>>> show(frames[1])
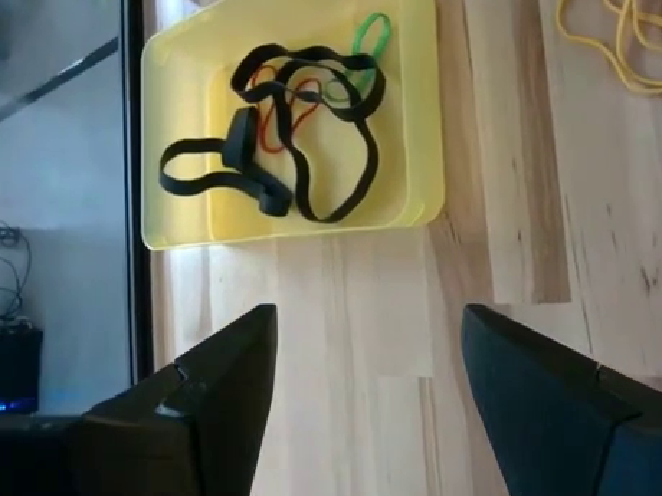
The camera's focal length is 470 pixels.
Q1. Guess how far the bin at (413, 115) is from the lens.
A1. About 10.7 in.

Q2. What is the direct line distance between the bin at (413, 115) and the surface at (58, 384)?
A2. About 108.6 in.

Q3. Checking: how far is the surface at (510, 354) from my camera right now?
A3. About 3.3 in.

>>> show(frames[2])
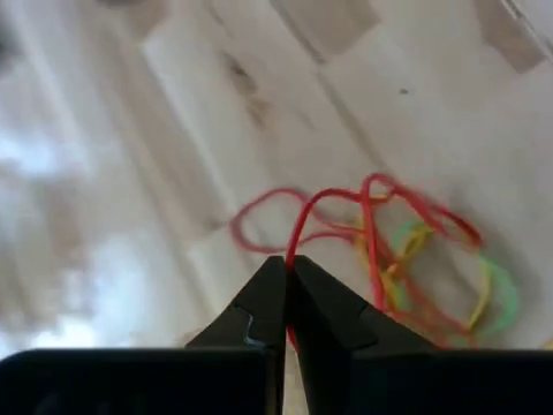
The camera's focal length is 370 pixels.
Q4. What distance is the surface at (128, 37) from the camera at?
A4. About 10.6 in.

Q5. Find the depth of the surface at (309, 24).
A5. About 8.4 in.

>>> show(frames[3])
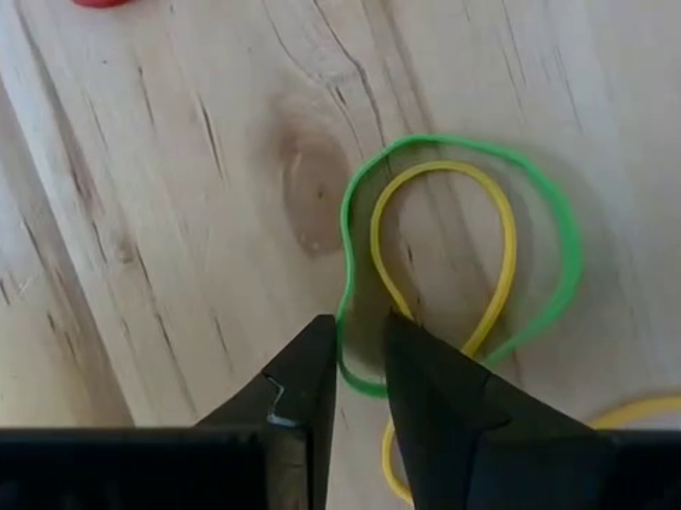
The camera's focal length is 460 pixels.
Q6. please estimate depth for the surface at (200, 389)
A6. About 4.5 in.

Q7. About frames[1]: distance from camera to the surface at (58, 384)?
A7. About 96.7 in.

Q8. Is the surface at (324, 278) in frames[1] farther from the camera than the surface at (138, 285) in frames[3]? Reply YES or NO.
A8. YES.

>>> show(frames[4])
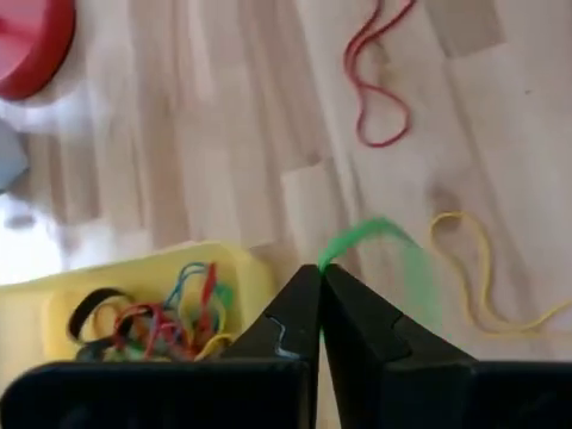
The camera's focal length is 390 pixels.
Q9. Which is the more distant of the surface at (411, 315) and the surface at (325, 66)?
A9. The surface at (325, 66).

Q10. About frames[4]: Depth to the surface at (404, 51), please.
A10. About 11.0 in.

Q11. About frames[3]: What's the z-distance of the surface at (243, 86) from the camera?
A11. About 4.2 in.

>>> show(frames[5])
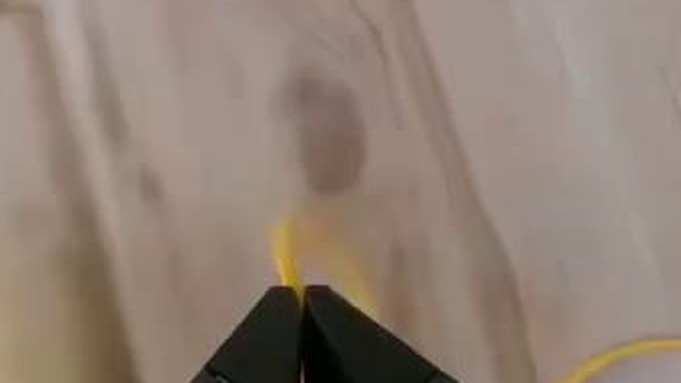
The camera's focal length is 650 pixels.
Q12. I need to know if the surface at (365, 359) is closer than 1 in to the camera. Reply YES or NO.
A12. NO.

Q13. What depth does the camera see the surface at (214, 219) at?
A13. About 6.5 in.

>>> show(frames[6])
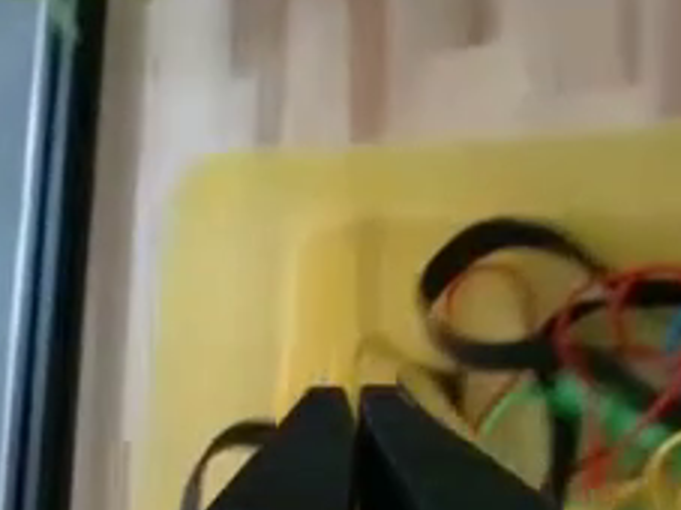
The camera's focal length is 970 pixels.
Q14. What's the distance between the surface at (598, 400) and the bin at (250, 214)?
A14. About 5.4 in.

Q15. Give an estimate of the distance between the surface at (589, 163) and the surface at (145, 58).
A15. About 8.3 in.

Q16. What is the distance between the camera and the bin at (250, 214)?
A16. About 13.7 in.

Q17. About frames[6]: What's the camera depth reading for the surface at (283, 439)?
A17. About 3.5 in.

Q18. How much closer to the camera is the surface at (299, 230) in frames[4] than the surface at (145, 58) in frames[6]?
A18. 5.3 in.

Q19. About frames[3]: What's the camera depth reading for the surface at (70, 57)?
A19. About 4.3 in.

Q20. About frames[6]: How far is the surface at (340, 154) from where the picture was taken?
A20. About 11.5 in.

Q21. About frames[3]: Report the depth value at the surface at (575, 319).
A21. About 4.1 in.

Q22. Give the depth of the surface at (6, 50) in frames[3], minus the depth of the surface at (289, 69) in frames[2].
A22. -4.3 in.

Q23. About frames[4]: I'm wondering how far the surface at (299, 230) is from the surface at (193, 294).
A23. About 3.6 in.

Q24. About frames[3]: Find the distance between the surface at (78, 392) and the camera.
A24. About 4.7 in.

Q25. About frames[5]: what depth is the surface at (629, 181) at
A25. About 6.5 in.

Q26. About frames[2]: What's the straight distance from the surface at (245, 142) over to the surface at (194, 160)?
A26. About 1.6 in.

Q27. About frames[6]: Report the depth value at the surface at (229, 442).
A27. About 12.8 in.

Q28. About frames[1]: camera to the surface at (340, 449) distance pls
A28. About 13.8 in.

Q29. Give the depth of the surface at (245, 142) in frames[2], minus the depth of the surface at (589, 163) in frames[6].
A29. -2.8 in.

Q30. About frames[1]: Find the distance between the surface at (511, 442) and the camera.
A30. About 3.3 in.

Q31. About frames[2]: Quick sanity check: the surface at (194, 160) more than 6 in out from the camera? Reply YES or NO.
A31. YES.

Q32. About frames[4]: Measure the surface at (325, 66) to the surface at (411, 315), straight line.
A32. About 7.7 in.

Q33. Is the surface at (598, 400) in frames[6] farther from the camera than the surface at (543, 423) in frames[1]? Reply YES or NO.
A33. YES.

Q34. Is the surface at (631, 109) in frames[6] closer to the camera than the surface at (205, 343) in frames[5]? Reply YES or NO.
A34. NO.

